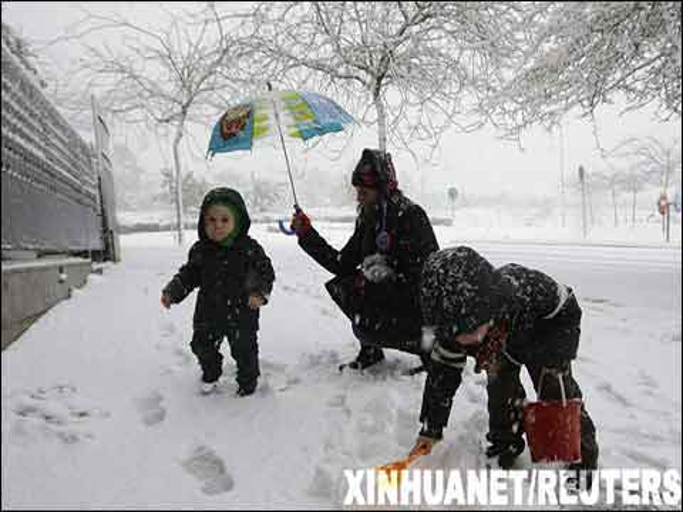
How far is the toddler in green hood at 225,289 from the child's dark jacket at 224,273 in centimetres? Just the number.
7
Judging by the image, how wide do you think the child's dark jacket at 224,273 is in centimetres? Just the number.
40
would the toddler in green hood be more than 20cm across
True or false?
true
